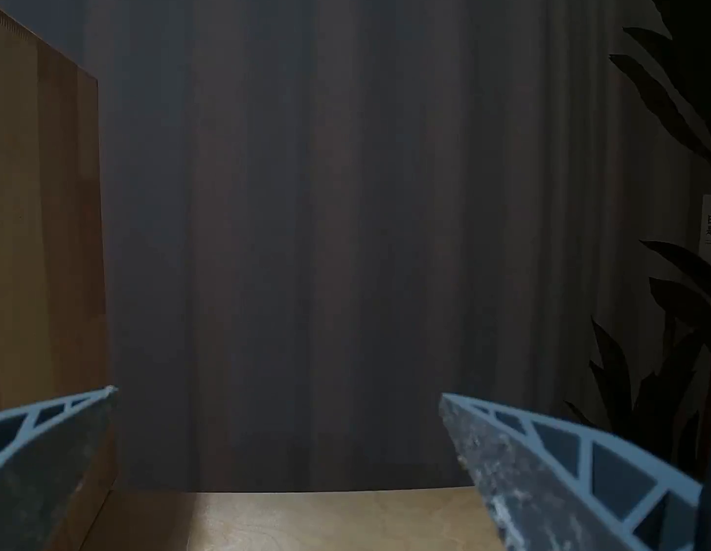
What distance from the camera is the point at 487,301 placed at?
3.331ft

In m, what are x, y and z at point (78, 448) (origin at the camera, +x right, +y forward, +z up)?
(-0.052, 0.083, -0.034)

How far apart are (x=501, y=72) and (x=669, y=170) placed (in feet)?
1.511

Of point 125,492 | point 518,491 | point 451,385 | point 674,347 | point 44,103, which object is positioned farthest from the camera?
point 451,385

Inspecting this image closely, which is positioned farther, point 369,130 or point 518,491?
point 369,130

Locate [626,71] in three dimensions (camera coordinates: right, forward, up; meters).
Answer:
(0.532, 0.902, 0.389)

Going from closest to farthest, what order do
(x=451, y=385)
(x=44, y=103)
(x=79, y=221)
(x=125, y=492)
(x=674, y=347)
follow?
(x=44, y=103) < (x=79, y=221) < (x=125, y=492) < (x=674, y=347) < (x=451, y=385)

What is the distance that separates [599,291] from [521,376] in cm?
25.2

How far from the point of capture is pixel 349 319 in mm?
974

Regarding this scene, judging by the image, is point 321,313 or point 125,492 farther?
point 321,313

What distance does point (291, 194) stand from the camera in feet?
3.077

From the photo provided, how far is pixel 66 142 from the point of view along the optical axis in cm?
33.1

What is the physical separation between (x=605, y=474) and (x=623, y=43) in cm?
122.5

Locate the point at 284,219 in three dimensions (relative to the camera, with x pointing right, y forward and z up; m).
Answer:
(-0.137, 0.941, 0.112)

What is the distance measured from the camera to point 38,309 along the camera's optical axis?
0.283m

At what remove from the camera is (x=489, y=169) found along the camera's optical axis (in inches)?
38.80

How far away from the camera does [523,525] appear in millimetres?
82

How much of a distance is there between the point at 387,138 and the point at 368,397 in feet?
1.734

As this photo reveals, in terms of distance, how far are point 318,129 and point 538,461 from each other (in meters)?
0.909

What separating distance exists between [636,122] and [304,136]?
0.731 meters

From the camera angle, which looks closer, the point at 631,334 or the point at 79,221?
the point at 79,221

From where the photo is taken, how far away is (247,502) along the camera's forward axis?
0.429 m

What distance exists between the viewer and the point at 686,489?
0.065 m
